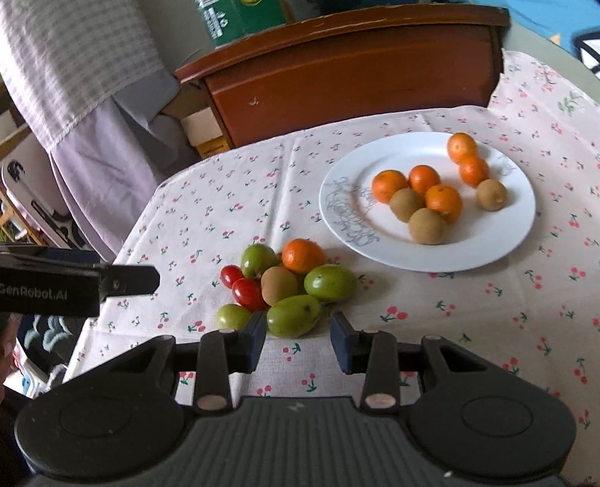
The Euclidean distance from the surface at (235, 11) to the surface at (141, 33) measures 0.398 m.
Looking at the surface at (280, 279) and the surface at (235, 11), the one further back is the surface at (235, 11).
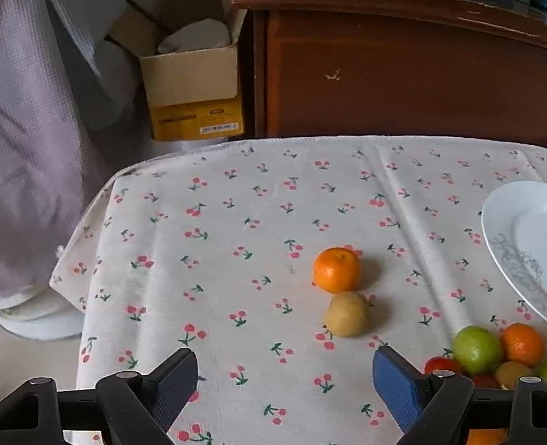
The Euclidean distance from the surface at (145, 273) to the surface at (472, 358) measures 0.223 m.
Looking at the surface at (188, 48) and the surface at (195, 192), the one further back is the surface at (188, 48).
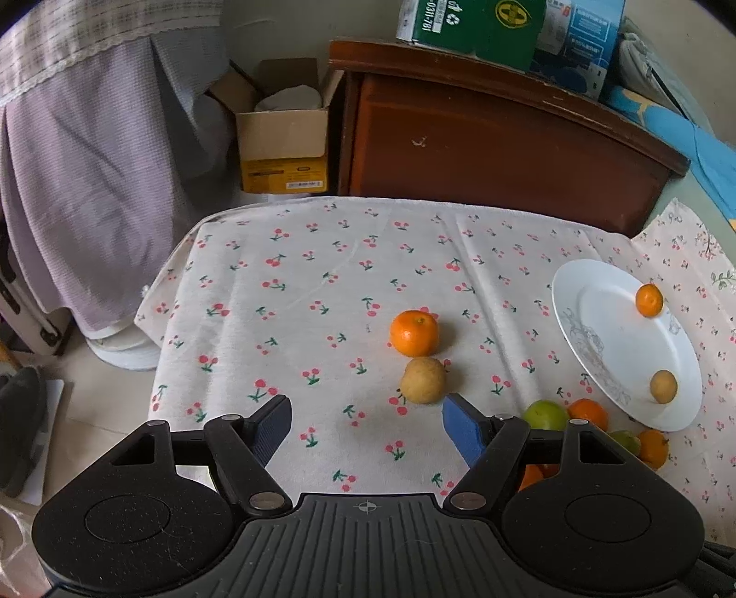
The Euclidean distance from the surface at (508, 151) to the surface at (570, 353) measures 0.221 m.
Looking at the surface at (508, 151) and the surface at (570, 353), the one further back is the surface at (508, 151).
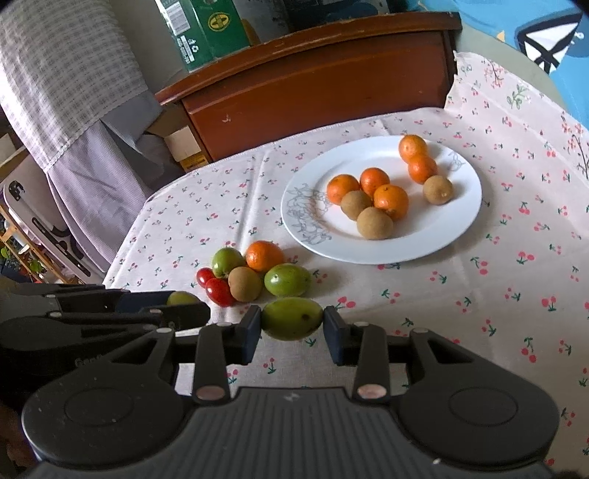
The Euclidean distance from the surface at (299, 114) to the surface at (430, 187) measures 0.267 m.
Looking at the surface at (262, 370) and the surface at (299, 114), the one further back is the surface at (299, 114).
